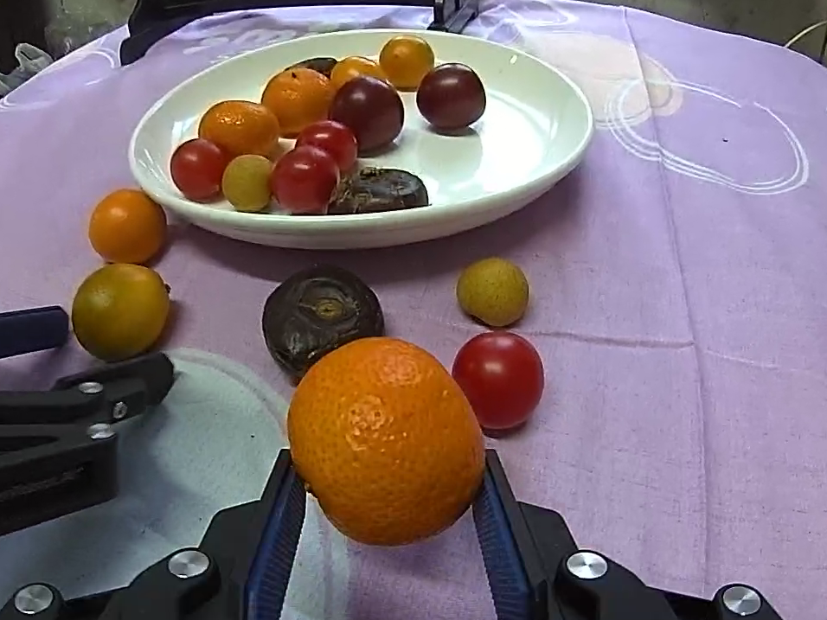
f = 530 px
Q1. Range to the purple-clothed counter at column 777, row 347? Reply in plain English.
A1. It's about 0.180 meters away.

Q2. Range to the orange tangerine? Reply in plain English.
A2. It's about 0.095 meters away.

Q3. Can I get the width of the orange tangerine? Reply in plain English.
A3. About 0.036 meters across.

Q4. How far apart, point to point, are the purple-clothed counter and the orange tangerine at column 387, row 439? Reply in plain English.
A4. 0.183 meters or so.

